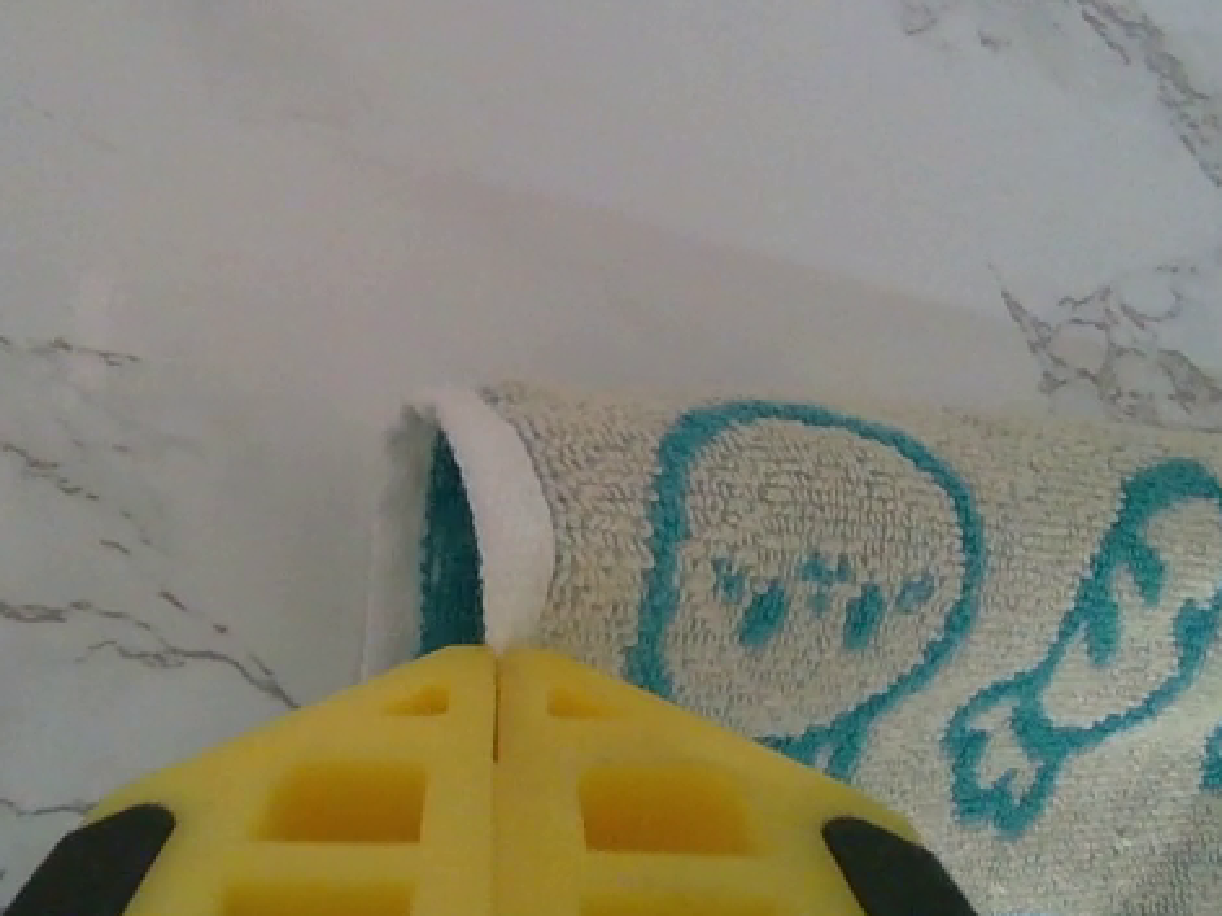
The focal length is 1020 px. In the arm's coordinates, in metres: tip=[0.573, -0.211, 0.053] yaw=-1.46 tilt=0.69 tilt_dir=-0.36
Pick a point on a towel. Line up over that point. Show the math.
Towel: at (1039, 629)
Where the gripper would land: (409, 652)
Error right in the picture ~ 0.081 m
Error up in the picture ~ 0.003 m
Picture right, in the arm's axes = (cos(yaw), sin(yaw)) = (cos(-1.46), sin(-1.46)) = (0.111, -0.994)
Picture up, in the arm's axes = (-sin(yaw), cos(yaw)) = (0.994, 0.111)
Move = error right * picture right + error up * picture up = 0.081 * (0.111, -0.994) + 0.003 * (0.994, 0.111) = (0.012, -0.080) m
New position = tip + move = (0.573, -0.211) + (0.012, -0.080) = (0.585, -0.291) m
Distance to move = sqrt(0.012**2 + (-0.080)**2) = 0.081 m
Lined up before moving (within 0.02 m)? 0.081 >= 0.02, so no
